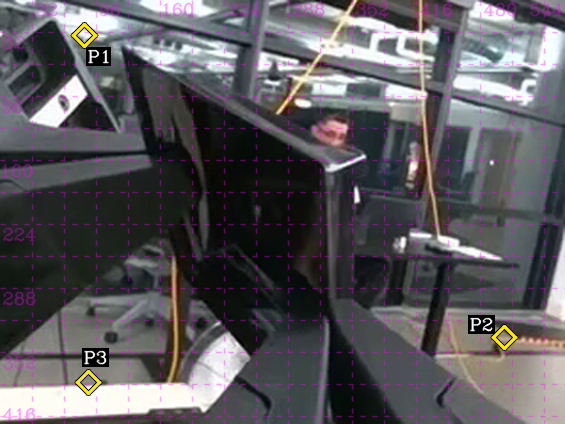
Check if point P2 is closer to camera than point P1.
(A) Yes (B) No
(B)
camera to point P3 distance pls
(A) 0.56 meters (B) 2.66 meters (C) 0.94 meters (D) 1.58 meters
(B)
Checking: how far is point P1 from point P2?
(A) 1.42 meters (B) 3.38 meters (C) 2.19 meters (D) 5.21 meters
(B)
